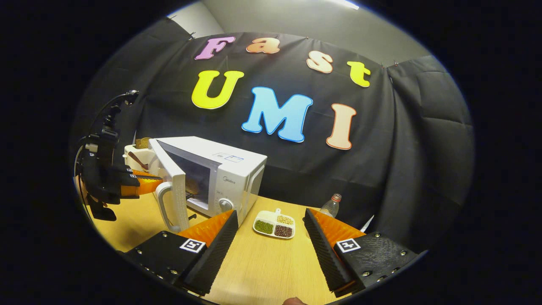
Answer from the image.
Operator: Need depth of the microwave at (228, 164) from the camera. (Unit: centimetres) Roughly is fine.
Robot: 32 centimetres
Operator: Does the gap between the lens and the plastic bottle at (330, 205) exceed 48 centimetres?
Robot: no
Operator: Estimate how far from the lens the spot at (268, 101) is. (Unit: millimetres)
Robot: 735 millimetres
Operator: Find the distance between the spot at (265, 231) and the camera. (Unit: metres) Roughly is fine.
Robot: 0.38 metres
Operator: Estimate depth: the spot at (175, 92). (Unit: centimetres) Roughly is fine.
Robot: 71 centimetres
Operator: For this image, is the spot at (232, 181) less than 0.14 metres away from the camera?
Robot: no
